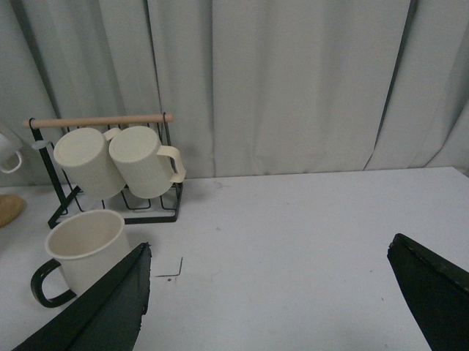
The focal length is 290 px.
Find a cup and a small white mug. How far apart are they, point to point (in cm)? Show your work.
Cup: pixel (89, 243), depth ≈ 42.1 cm
Small white mug: pixel (80, 151), depth ≈ 42.7 cm
Offset across the image ≈ 13.4 cm
Depth offset = 42.7 - 42.1 = 0.6 cm
Total distance = √(offset across the image² + depth offset²) = √(13.4² + 0.6²) = 13.4 cm
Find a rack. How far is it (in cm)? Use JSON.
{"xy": [158, 121], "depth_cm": 49.3}
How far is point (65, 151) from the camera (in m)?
0.428
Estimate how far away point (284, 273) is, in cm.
42.1
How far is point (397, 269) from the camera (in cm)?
9.5
